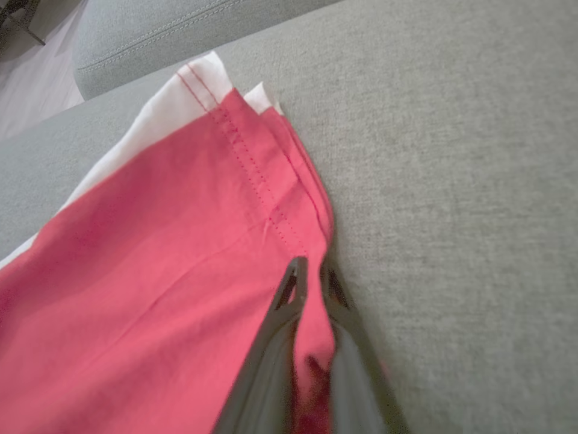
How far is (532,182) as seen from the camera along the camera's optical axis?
98 mm

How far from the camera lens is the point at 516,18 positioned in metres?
0.136

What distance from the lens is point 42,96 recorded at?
133.9 cm

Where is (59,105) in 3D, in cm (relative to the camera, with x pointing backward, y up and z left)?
(-122.4, 43.3, 89.0)

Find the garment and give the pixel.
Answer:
[135,271]

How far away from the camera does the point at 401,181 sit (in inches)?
4.64

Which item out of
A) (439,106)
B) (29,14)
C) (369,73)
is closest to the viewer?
(439,106)

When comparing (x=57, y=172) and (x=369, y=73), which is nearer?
(x=369, y=73)

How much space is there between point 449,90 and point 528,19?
0.054 metres

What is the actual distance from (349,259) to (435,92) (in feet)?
0.279

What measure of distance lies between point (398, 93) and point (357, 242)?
0.076 metres

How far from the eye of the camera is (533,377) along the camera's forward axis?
7.6 centimetres

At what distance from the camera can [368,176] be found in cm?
12.5

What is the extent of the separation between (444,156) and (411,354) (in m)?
0.076

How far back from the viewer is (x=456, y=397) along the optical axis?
0.081 m

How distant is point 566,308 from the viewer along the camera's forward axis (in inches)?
3.13

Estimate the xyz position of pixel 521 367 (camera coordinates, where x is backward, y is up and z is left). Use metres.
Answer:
(-0.078, -0.044, -0.068)
